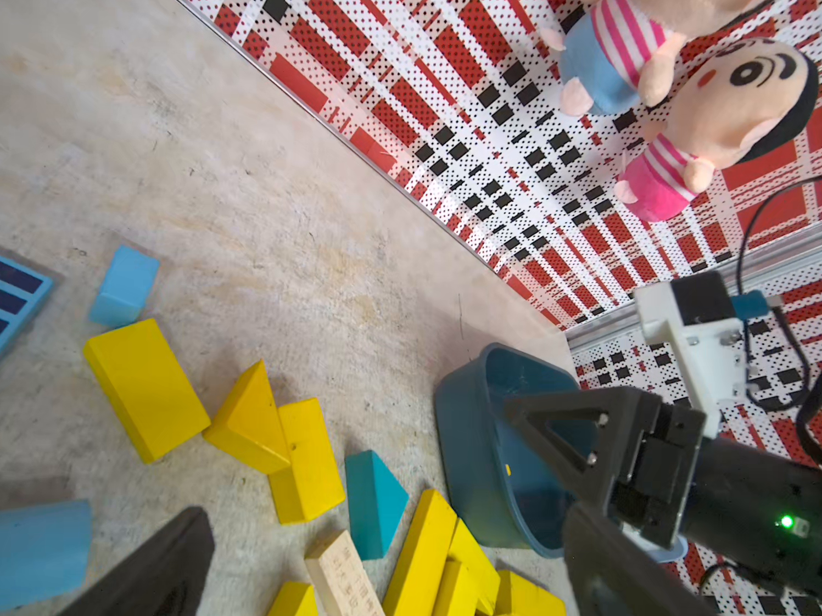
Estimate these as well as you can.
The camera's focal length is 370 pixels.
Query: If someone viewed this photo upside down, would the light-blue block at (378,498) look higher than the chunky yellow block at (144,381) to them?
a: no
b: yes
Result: b: yes
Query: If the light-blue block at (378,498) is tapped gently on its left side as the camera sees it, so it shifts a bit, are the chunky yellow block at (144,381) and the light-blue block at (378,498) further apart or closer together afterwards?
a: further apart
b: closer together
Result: a: further apart
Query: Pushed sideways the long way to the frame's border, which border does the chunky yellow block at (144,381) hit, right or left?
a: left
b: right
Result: b: right
